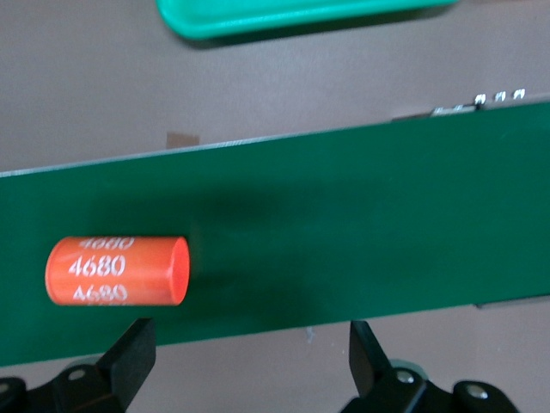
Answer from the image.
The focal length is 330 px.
Along the camera's viewing axis, the point at (89, 71) is 28.4 centimeters out.
The estimated depth of the point at (363, 113) from the camera is 29.7 centimeters.
From the lens, the point at (538, 190) is about 24.5 centimeters away.
From the point at (481, 78) to the point at (89, 71) it is 34.3 centimeters.
The actual distance between the point at (434, 157) and the point at (538, 190) is close to 8.5 centimeters.
Of the two, the point at (481, 78) and the point at (434, 157), the one nearest the camera is the point at (434, 157).
